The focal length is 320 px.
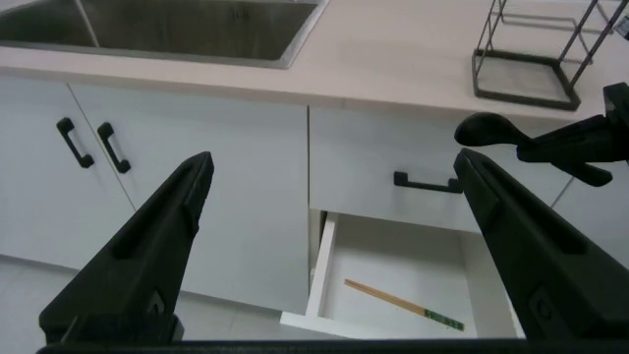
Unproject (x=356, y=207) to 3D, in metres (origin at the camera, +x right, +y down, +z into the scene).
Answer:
(0.076, 0.042, 0.555)

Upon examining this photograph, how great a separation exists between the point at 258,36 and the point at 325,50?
13.76 inches

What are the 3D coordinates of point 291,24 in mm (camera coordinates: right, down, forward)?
(-50, -384, 769)

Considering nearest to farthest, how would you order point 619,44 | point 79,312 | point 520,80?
point 79,312, point 520,80, point 619,44

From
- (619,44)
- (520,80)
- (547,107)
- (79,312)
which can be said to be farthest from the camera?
(619,44)

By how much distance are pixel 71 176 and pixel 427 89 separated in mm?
688

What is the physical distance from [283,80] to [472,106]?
0.810 feet

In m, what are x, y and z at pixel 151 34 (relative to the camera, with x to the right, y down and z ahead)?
(-0.430, -0.399, 0.857)

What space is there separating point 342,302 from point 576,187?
430 mm

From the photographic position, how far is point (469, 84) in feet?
1.442

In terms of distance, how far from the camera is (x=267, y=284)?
77.3 cm

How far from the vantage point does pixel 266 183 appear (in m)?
0.553

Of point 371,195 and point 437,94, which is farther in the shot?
point 371,195

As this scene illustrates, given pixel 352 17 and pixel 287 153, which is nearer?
pixel 287 153

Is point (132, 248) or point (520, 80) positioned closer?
point (132, 248)

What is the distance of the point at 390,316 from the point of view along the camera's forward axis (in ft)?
2.024

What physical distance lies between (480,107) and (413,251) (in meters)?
0.405

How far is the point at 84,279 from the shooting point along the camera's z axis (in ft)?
0.237

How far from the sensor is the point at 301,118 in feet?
1.492

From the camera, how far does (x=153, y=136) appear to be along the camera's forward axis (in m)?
0.532

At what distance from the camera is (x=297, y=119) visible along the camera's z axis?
45.7cm

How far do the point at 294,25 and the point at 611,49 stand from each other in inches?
24.54

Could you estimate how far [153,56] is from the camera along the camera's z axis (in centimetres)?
50.3
